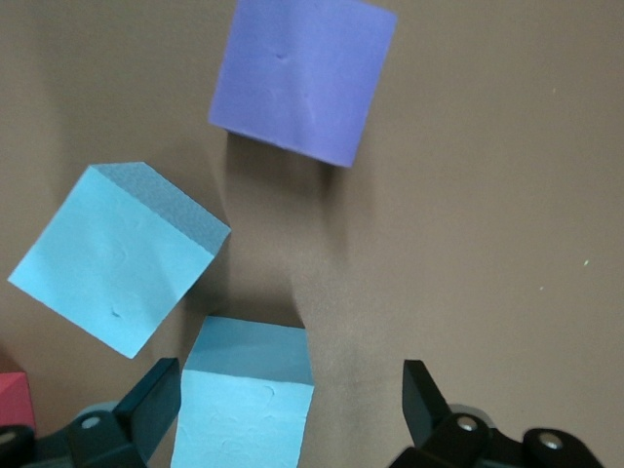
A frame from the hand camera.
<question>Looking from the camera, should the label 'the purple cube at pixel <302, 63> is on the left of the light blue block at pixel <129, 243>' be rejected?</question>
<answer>Yes</answer>
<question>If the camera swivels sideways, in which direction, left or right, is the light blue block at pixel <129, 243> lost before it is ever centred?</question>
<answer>Right</answer>
